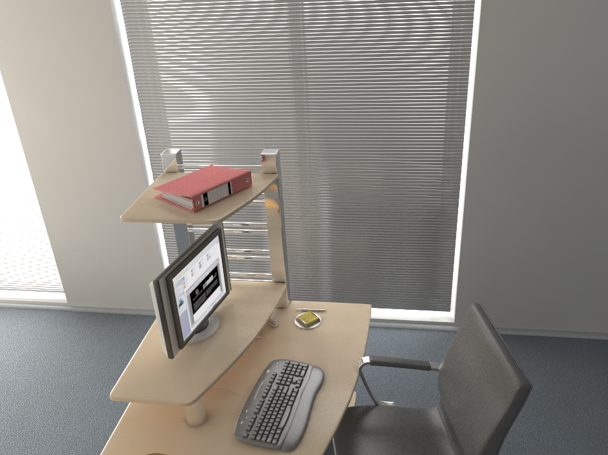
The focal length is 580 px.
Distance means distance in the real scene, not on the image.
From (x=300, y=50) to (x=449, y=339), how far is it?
6.75ft

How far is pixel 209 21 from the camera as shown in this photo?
3.22 meters

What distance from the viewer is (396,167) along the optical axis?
3466 millimetres

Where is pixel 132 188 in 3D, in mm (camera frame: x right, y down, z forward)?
(-1119, -255, 3734)

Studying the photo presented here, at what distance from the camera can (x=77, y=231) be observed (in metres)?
3.96

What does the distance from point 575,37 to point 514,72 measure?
1.08 feet

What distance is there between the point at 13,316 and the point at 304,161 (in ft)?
8.24

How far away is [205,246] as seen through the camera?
95.3 inches

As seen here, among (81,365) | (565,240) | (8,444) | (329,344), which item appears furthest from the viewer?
(81,365)

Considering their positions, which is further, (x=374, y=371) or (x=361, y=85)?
(x=374, y=371)

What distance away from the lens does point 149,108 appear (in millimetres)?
3527

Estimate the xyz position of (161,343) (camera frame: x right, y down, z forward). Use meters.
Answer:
(-0.57, 0.47, 2.32)

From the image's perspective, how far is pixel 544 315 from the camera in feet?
12.2

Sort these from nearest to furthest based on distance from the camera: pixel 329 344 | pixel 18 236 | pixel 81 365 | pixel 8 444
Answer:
pixel 329 344 → pixel 8 444 → pixel 81 365 → pixel 18 236

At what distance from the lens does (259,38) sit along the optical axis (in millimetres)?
3233

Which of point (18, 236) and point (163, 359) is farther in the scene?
point (18, 236)

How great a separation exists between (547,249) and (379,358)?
1591mm

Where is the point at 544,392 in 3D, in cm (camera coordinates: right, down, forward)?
(138, 95, 332)

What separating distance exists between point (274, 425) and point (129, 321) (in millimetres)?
2218

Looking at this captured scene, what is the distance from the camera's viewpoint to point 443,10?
3020 millimetres

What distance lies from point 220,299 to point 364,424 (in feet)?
2.74

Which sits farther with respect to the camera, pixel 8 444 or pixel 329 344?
pixel 8 444

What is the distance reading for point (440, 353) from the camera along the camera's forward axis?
12.0ft
